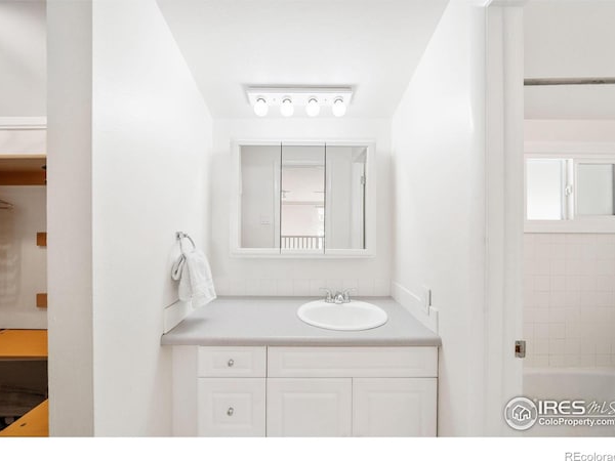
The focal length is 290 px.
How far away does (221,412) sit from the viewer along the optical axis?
1.29m

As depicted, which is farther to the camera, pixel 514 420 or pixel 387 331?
pixel 387 331

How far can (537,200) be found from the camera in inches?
79.0

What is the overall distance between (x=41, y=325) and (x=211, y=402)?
3.13ft

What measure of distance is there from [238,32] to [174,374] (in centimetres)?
155

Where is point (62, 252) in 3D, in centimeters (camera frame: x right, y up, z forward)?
(-64, -6, 73)

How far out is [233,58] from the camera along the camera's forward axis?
1406 millimetres

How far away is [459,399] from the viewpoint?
1.06 metres

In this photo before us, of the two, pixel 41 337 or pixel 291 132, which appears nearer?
pixel 41 337

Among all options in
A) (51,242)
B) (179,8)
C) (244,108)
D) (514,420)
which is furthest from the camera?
(244,108)

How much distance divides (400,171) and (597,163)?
1.30m

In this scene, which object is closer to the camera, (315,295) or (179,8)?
(179,8)

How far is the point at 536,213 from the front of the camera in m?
2.00

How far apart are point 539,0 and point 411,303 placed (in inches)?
54.0

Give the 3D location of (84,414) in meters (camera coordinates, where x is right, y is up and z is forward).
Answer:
(-0.58, -0.48, 0.74)

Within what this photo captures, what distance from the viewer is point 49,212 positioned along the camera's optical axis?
2.40 feet

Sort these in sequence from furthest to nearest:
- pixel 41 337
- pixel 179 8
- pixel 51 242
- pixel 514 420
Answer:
pixel 41 337
pixel 179 8
pixel 514 420
pixel 51 242

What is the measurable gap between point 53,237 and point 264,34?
1.12m

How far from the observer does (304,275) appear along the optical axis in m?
2.00

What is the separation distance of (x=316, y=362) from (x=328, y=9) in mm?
1468

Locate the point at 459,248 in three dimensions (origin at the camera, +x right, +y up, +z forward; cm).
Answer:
(54, -6, 104)

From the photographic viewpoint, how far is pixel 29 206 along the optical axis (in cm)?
141

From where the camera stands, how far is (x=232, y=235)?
192 cm
